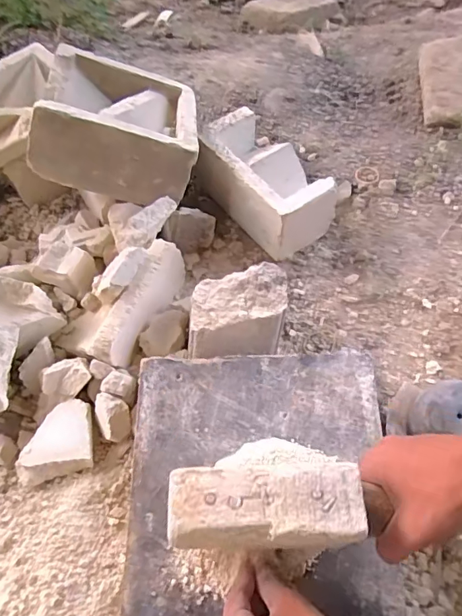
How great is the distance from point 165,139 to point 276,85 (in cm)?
35.1

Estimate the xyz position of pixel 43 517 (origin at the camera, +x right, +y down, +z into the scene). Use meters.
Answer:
(-0.184, 0.205, 0.469)

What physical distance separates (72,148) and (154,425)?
0.35m

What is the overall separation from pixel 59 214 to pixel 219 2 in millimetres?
1006

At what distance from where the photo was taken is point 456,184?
72.5 centimetres

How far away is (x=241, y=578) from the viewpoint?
14.76 inches

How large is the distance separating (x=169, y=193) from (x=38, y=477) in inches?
15.05

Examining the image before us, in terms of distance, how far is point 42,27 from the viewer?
0.93m

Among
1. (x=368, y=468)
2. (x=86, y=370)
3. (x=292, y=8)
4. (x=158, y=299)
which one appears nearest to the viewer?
(x=368, y=468)

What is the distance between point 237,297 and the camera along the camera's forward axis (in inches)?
21.46

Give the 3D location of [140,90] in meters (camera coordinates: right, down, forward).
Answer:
(-0.131, -0.315, 0.694)

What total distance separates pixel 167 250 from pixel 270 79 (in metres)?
0.45

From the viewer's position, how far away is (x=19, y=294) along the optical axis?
546mm

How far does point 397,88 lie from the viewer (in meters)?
0.83

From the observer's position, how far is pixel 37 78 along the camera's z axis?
0.76 m

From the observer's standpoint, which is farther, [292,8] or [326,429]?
[292,8]

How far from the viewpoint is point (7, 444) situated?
539 millimetres

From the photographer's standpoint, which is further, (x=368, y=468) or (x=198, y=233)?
(x=198, y=233)

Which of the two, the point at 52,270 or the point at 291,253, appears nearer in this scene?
the point at 52,270

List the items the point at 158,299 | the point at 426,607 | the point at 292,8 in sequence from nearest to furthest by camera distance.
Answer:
the point at 426,607
the point at 158,299
the point at 292,8

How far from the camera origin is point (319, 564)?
1.385 ft

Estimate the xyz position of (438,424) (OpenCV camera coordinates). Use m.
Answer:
(0.208, 0.117, 0.481)

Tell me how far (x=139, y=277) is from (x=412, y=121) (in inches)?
20.66
